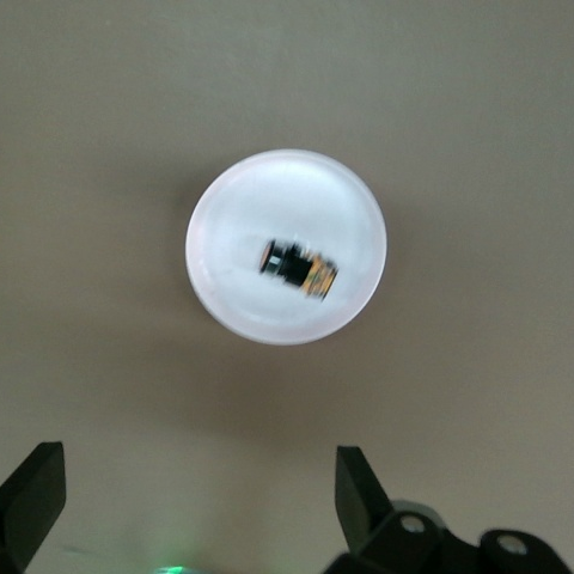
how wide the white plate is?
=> 18.5 cm
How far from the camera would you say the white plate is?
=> 42.8 cm
